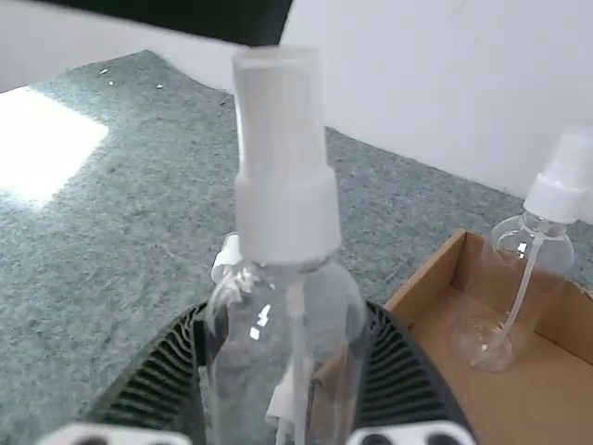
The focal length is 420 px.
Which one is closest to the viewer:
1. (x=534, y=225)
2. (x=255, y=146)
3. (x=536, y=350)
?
(x=255, y=146)

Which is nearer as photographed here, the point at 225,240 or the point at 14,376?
the point at 14,376

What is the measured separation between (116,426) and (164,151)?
1.418 ft

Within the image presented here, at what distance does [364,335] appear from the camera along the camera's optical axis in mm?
108

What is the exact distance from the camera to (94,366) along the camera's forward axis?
0.26m

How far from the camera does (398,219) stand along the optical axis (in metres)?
0.40

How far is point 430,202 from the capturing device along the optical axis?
427mm

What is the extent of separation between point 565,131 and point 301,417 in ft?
1.34

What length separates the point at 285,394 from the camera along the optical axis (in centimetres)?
9.9

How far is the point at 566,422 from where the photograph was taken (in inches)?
9.93

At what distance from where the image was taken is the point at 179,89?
608 millimetres

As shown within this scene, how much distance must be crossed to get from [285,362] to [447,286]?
0.832ft

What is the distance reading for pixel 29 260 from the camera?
0.33 metres

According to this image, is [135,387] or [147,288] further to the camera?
[147,288]

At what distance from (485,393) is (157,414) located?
0.807 ft

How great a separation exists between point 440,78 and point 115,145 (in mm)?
365

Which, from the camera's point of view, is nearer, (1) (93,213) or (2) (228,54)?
(1) (93,213)

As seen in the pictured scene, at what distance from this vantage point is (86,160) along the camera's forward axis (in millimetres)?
447

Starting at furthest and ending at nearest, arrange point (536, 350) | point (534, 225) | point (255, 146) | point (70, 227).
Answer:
point (70, 227) → point (536, 350) → point (534, 225) → point (255, 146)

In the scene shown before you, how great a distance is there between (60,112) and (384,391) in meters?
0.58

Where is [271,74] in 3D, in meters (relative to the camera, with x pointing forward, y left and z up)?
(0.077, 0.006, 0.027)

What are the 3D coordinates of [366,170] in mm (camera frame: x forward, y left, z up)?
(466, -69, 59)

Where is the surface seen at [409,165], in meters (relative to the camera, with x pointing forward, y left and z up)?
(0.482, -0.120, 0.067)
